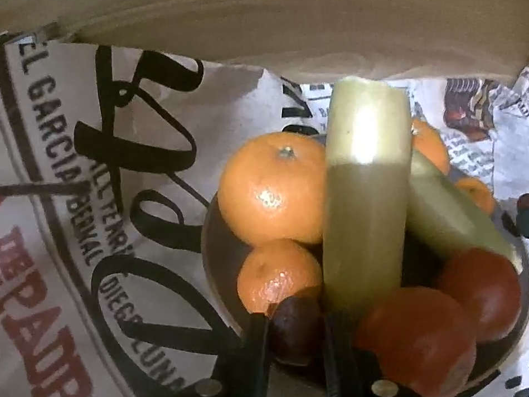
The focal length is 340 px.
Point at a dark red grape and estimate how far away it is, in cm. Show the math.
Location: (296, 332)
Endpoints: (295, 295), (297, 366)
Apparent size = √((297 − 295)² + (366 − 295)²) = 71 px
Physical size ≈ 2.7 cm
Depth = focal length × physical size / apparent size = 340 × 2.7 / 71 = 12.9 cm
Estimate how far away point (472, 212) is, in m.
0.159
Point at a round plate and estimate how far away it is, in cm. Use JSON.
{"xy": [504, 354], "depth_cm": 13.4}
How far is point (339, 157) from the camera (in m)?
0.137
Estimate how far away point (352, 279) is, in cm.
13.8
